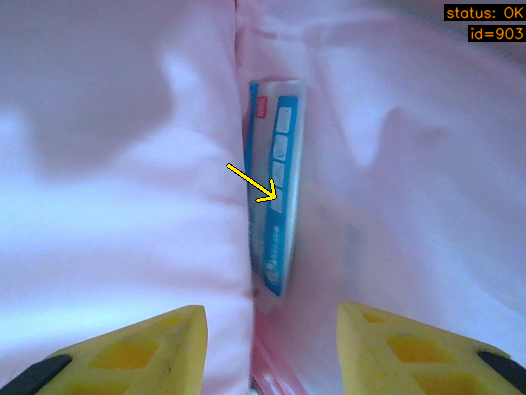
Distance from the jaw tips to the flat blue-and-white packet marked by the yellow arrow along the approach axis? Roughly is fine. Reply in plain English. Roughly 16 centimeters.
